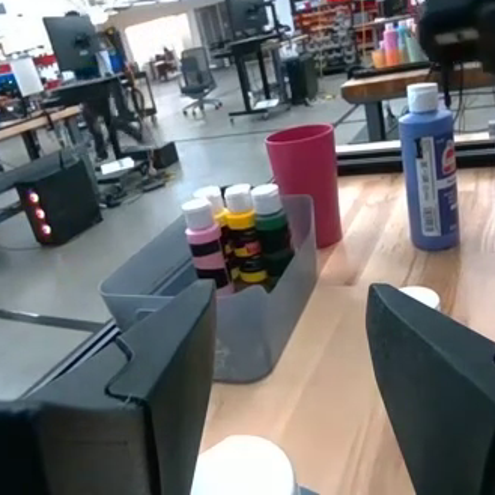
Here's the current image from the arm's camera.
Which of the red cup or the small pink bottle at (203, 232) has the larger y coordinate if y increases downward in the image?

the small pink bottle

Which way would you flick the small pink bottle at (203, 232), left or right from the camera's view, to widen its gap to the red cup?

left

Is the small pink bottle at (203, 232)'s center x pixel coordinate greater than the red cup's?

no

